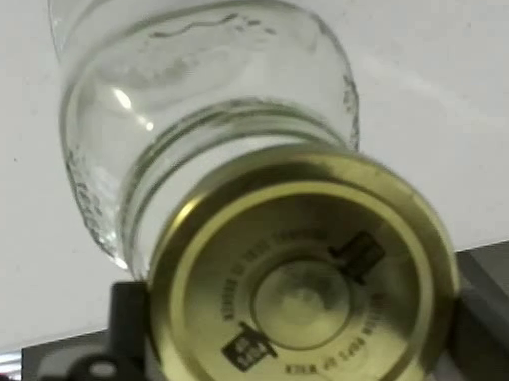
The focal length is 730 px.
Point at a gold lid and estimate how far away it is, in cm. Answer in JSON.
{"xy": [302, 278], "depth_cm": 15.5}
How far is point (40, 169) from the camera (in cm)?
34.9
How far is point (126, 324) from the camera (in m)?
0.139
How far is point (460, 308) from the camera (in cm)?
15.2
